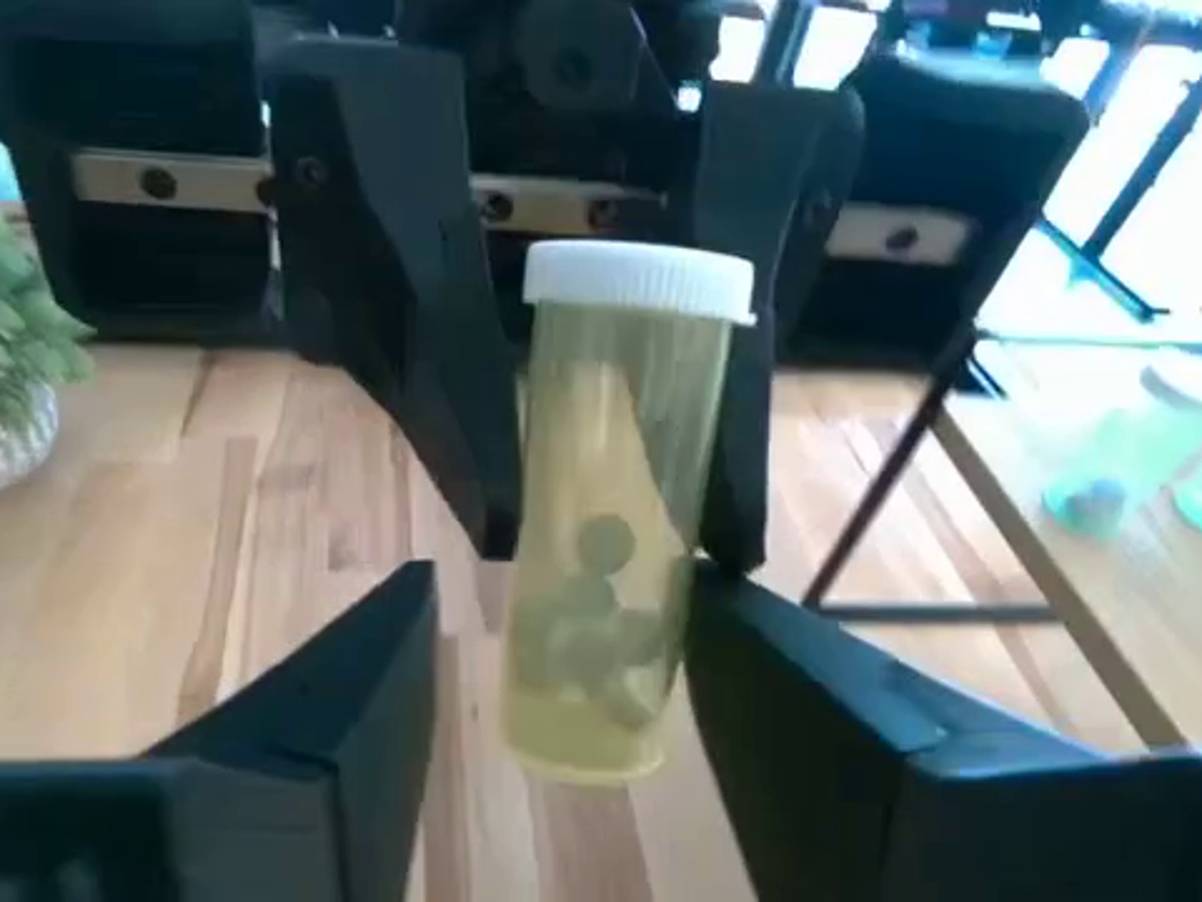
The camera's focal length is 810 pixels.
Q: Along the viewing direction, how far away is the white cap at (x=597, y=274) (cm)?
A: 8.8
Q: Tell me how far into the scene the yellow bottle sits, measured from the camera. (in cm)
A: 8.7
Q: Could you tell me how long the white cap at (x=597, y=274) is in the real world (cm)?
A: 2.5
